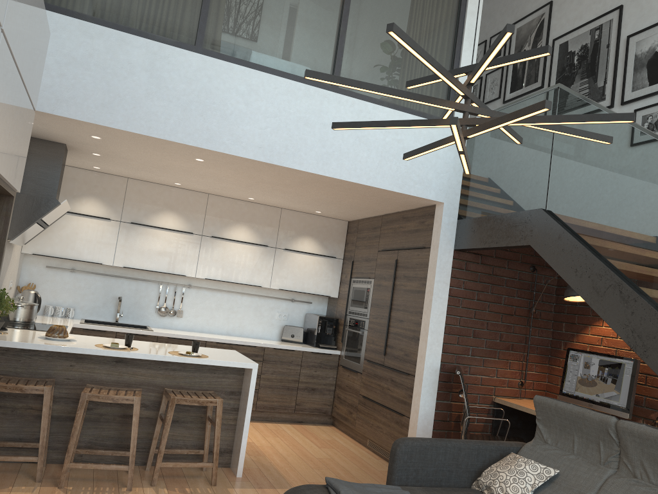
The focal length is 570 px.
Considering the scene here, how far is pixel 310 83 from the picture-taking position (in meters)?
4.64

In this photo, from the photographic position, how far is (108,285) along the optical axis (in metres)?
6.23

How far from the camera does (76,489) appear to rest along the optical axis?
361cm

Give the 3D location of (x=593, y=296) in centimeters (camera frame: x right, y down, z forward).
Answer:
(166, 31, 357)

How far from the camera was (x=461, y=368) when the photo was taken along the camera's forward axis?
199 inches

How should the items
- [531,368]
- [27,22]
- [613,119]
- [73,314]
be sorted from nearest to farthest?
1. [613,119]
2. [27,22]
3. [531,368]
4. [73,314]

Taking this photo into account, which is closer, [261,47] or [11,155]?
[11,155]

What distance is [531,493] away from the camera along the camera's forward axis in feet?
10.5

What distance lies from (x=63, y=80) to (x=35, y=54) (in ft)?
5.52

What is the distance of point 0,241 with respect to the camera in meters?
2.59

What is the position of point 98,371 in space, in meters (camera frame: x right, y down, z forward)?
(-1.68, 0.91, 4.15)

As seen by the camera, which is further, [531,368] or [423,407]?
[531,368]

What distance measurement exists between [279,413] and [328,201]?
244cm

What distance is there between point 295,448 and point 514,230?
283cm

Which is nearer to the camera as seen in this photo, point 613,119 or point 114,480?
point 613,119

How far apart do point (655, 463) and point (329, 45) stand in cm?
372

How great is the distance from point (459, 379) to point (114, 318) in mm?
3723

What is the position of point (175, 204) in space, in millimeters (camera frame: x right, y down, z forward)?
(-1678, -466, 6214)

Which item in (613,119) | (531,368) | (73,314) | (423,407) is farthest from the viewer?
(73,314)

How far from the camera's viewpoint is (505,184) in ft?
15.2

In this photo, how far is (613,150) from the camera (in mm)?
3665

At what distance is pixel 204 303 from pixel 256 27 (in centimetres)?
329

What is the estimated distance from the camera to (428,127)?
6.97ft
